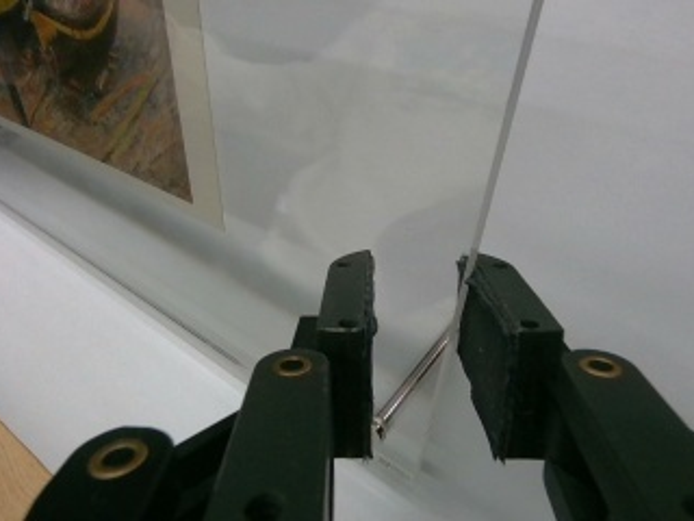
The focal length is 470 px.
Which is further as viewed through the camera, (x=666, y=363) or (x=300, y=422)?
(x=666, y=363)

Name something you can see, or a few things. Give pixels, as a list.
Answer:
- pin (410, 385)

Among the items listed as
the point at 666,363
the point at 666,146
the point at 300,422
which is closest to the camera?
the point at 300,422

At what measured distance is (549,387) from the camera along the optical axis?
0.243 feet

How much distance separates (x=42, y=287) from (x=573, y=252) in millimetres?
236

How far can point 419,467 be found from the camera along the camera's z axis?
0.475 feet

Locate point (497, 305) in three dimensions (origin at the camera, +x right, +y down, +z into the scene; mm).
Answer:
(27, 8, 83)

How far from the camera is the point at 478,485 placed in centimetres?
13.9

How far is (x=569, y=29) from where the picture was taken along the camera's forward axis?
0.288m

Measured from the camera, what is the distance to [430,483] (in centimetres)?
14.1

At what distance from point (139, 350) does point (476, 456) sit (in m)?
0.136

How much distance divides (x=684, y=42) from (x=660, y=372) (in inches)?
8.69

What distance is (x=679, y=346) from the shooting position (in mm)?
154

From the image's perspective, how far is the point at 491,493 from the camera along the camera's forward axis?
13.6cm

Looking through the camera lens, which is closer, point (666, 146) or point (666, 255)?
point (666, 255)

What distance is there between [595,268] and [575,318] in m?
0.026

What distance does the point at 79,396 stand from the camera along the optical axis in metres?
0.184

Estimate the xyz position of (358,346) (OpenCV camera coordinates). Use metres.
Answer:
(0.002, 0.014, 0.079)
